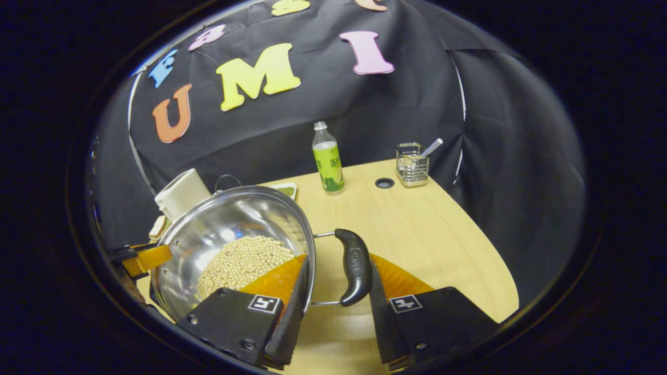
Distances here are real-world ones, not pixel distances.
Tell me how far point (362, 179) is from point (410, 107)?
0.45 meters

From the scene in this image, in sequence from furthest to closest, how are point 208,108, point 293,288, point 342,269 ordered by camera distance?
point 208,108
point 342,269
point 293,288

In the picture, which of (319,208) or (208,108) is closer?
(319,208)

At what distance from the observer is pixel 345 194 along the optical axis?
1.509ft

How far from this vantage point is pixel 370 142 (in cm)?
67.7

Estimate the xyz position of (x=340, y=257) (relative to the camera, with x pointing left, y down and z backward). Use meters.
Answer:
(-0.012, 0.134, -0.288)

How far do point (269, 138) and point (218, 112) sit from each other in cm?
30.0

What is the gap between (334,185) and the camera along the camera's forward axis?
0.45 metres

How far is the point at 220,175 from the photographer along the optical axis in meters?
0.68

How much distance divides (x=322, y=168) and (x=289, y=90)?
432mm

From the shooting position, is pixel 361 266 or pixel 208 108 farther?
pixel 208 108

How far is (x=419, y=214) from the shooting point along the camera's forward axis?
33.3cm

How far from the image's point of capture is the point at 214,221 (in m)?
0.22

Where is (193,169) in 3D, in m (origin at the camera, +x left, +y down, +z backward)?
(0.572, -0.107, -0.489)

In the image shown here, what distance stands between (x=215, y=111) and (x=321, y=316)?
86.7 cm

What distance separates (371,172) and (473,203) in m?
0.65

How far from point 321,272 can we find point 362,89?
69.7 centimetres

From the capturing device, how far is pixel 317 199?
0.46 meters

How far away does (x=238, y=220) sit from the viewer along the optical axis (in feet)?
0.75

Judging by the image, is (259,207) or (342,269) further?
(342,269)

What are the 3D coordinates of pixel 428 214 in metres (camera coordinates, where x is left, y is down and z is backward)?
(-0.211, 0.055, -0.328)

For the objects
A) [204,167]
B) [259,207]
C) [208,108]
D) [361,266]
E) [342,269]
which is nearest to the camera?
[361,266]

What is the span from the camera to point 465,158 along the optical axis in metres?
0.65
